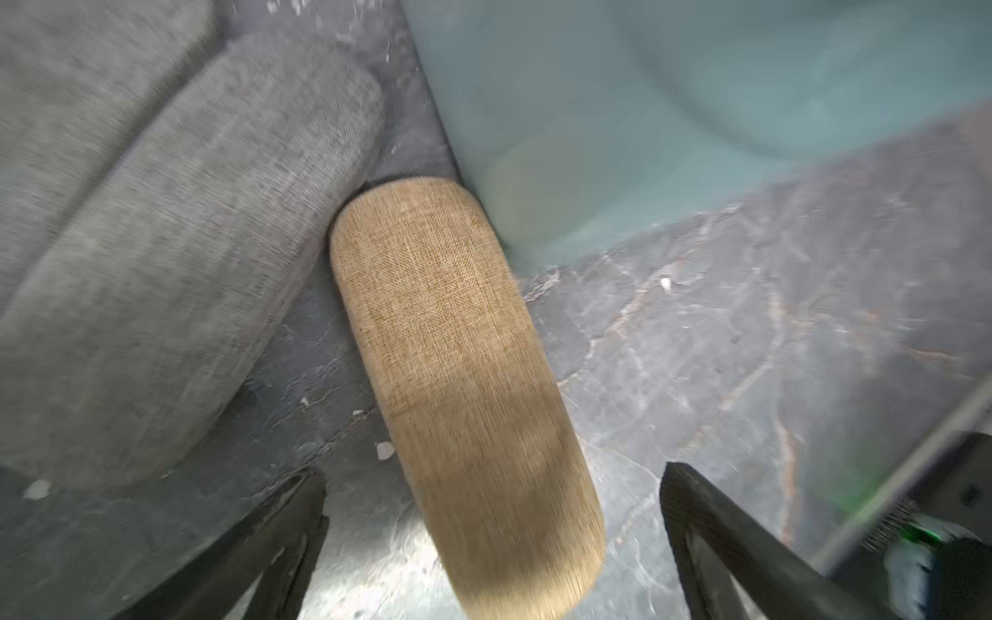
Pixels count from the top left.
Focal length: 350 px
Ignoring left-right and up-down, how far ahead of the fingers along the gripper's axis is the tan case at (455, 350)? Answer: Approx. 0.04 metres.
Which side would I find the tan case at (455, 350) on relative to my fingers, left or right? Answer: I'm going with left.
